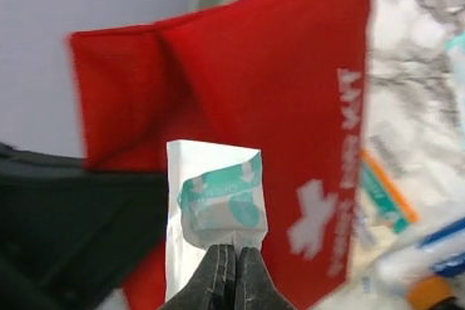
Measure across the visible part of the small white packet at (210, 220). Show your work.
Actual span ≈ 3.1 cm
Edge pixels: (168, 220), (266, 220)
Span in the image = 266 − 168 = 98 px
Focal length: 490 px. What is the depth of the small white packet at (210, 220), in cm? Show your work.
Depth = focal length × actual span ÷ span in the image = 490 × 3.1 ÷ 98 = 15.5 cm
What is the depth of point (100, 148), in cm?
18.8
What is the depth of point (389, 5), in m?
0.417
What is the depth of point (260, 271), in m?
0.118
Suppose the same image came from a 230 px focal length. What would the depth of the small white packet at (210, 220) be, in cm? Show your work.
Depth = focal length × actual span ÷ span in the image = 230 × 3.1 ÷ 98 = 7.3 cm
